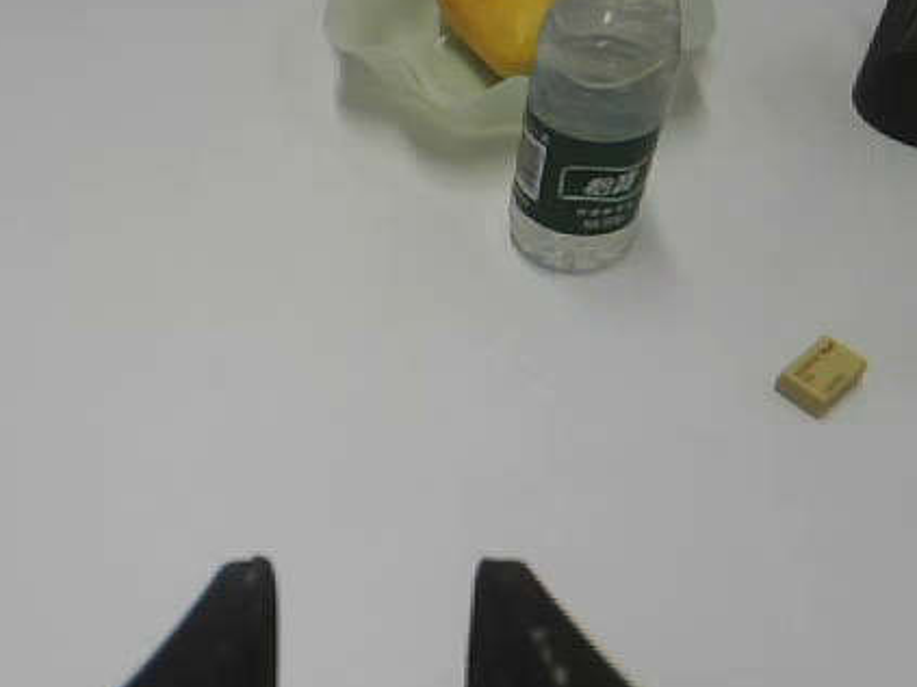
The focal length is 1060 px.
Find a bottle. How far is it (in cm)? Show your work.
Pixel: (610, 44)
Edge pixels: (538, 52), (673, 84)
Span in pixels = sqrt((673 - 538)**2 + (84 - 52)**2) = 139 px
Physical span ~ 5.5 cm
Depth = focal length * physical span / span in pixels = 1060 * 5.5 / 139 = 41.9 cm
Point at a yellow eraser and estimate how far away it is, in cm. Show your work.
Pixel: (827, 369)
Edge pixels: (795, 401), (848, 349)
Span in pixels = sqrt((848 - 795)**2 + (401 - 349)**2) = 74 px
Physical span ~ 3.2 cm
Depth = focal length * physical span / span in pixels = 1060 * 3.2 / 74 = 45.8 cm
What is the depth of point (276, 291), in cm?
48.8
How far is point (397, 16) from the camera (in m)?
0.611
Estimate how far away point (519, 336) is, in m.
0.468
